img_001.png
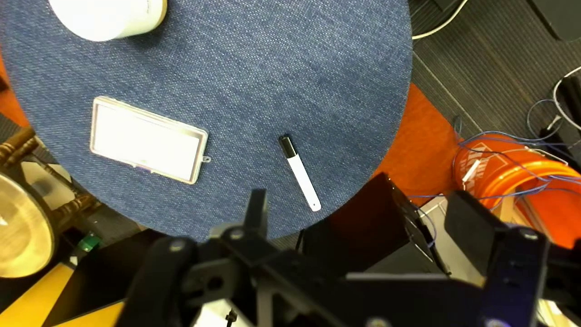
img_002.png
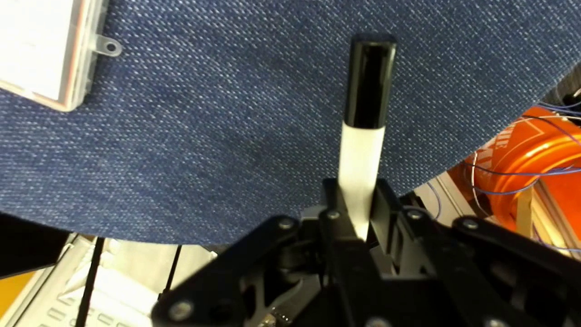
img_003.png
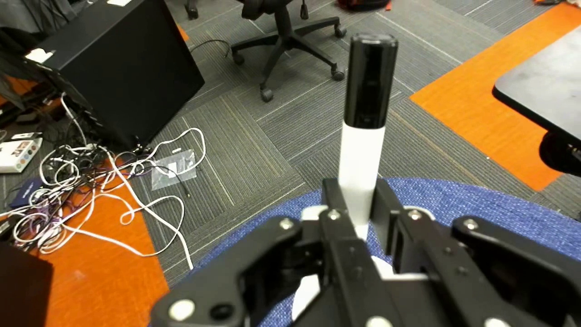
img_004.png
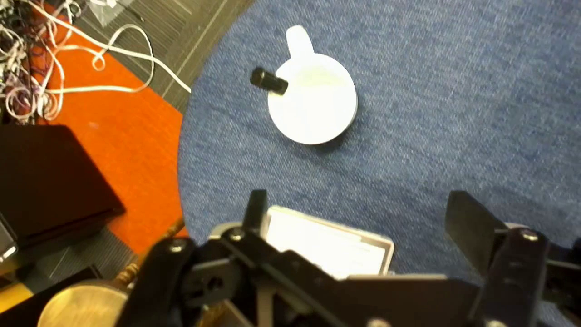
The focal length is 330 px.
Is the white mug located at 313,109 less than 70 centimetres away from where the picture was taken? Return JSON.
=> {"estimate": true}
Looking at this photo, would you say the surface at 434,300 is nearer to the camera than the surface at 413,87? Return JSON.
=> {"estimate": true}
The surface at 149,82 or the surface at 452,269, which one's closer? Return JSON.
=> {"estimate": "surface at 452,269"}
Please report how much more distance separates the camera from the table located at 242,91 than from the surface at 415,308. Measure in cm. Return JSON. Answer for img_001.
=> {"estimate_cm": 41.0}
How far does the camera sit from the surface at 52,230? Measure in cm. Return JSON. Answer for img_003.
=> {"estimate_cm": 120.8}
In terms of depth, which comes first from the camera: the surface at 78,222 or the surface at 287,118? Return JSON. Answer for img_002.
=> {"estimate": "surface at 287,118"}
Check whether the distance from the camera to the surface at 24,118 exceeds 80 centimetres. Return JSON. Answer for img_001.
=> {"estimate": true}
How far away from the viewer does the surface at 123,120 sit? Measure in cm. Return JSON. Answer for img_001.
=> {"estimate_cm": 50.4}
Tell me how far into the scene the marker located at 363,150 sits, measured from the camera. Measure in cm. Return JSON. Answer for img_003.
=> {"estimate_cm": 14.5}
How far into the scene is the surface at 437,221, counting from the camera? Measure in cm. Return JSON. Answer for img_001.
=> {"estimate_cm": 121.0}
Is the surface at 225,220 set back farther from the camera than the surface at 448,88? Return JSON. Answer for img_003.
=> {"estimate": false}
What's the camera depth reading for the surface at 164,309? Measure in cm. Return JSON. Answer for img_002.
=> {"estimate_cm": 8.1}
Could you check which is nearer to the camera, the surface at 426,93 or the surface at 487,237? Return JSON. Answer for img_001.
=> {"estimate": "surface at 487,237"}
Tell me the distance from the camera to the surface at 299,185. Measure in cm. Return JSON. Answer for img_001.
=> {"estimate_cm": 56.2}
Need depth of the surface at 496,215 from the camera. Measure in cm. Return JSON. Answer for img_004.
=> {"estimate_cm": 41.4}
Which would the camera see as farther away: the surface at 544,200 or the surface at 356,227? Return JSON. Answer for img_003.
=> {"estimate": "surface at 544,200"}
